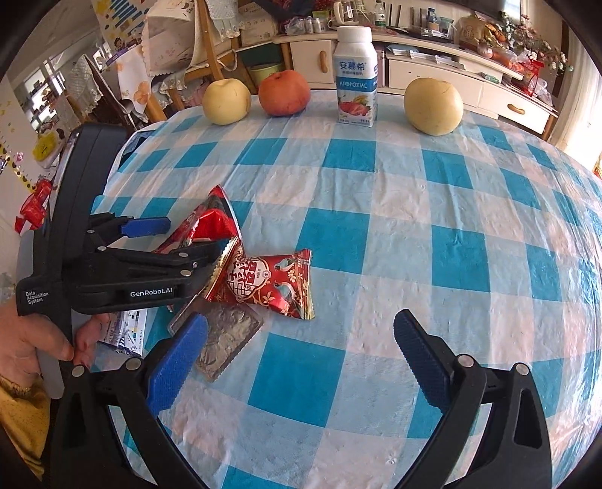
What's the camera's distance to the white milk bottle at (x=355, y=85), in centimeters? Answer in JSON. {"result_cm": 21.9}
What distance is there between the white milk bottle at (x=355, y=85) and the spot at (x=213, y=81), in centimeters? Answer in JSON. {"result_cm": 197.4}
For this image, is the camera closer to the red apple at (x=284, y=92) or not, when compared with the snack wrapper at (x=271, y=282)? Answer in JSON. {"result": false}
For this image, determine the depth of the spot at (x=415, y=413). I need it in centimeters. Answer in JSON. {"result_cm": 11.2}
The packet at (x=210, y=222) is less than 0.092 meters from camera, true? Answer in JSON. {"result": false}
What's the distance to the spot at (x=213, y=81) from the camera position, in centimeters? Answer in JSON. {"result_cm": 149.9}
